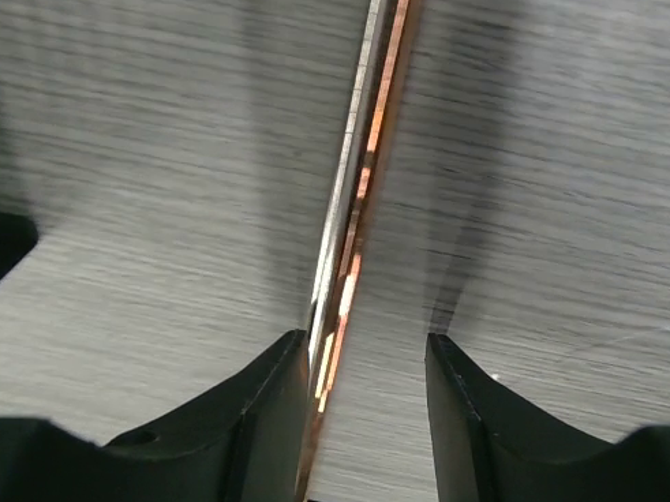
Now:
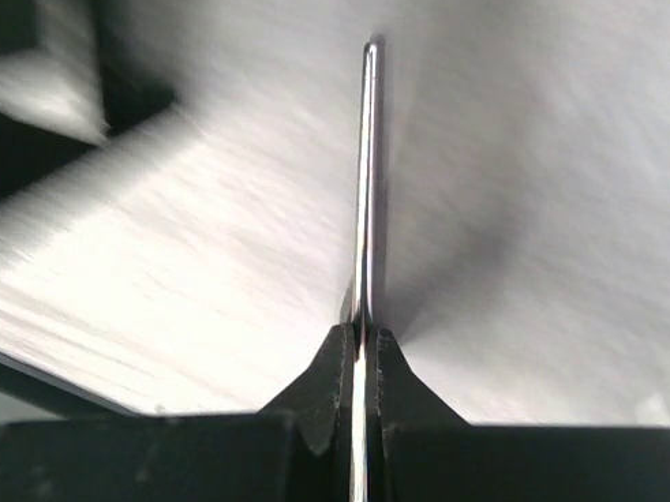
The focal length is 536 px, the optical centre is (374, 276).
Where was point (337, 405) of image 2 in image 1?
on the gripper
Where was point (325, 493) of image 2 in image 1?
on the gripper
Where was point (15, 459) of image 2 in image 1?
on the gripper
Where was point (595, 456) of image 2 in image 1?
on the gripper
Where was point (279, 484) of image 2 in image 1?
on the gripper
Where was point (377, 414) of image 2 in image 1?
on the gripper
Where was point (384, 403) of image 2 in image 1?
on the gripper
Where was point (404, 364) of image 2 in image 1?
on the gripper
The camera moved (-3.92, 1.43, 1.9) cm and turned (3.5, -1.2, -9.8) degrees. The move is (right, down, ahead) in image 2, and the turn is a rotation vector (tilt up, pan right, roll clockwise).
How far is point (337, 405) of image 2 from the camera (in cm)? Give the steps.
Match in image 1: it moves with the camera, so can't triangulate
Depth by eye ≈ 9.1 cm
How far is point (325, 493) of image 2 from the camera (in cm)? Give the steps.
Match in image 1: it moves with the camera, so can't triangulate
Depth by eye ≈ 4.8 cm
